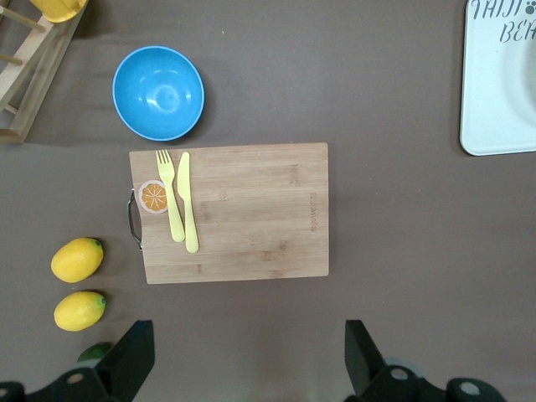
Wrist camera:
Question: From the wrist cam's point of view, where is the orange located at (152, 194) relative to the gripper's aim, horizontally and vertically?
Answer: Left: 7.5 inches, up: 1.8 inches.

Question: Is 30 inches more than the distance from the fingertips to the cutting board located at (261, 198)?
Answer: Yes.

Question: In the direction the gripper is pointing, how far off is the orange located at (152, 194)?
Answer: About 15.1 inches.

